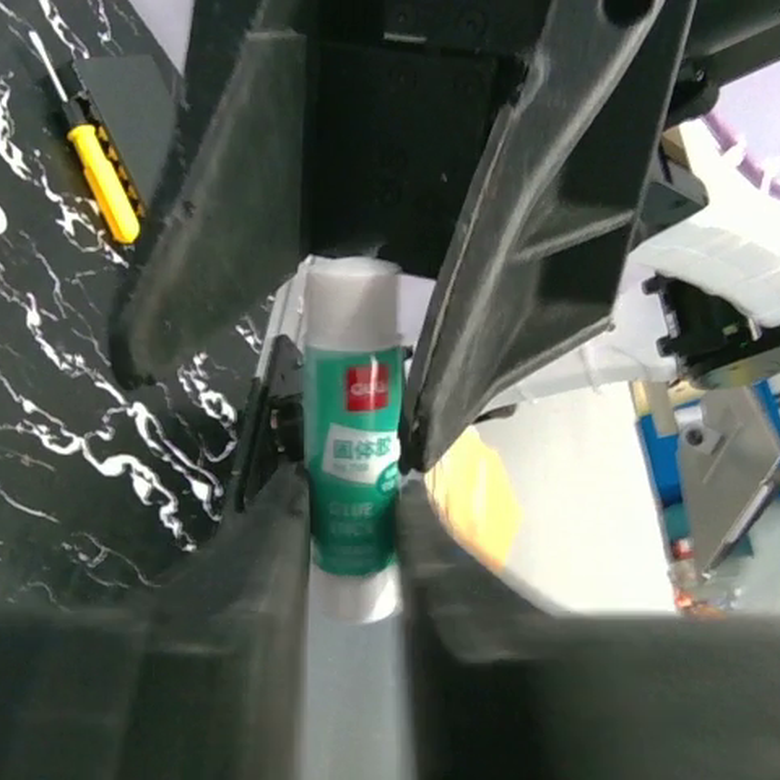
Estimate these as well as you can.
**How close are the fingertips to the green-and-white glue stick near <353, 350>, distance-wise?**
Roughly 34 millimetres

